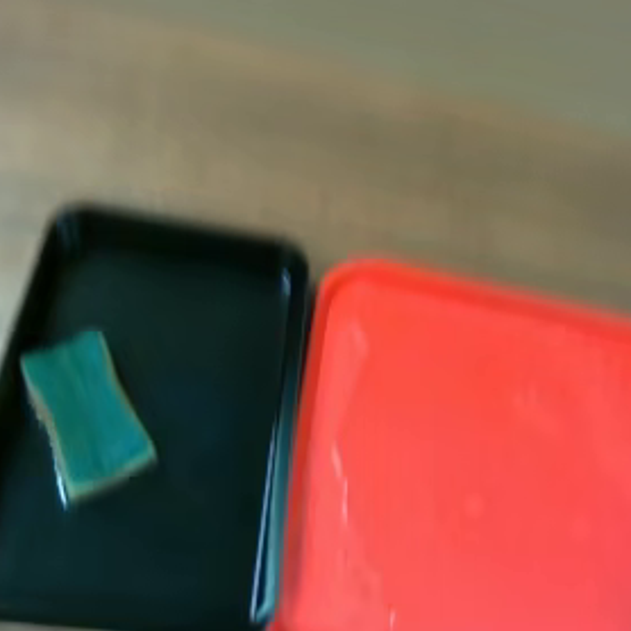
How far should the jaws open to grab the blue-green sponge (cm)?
5.1
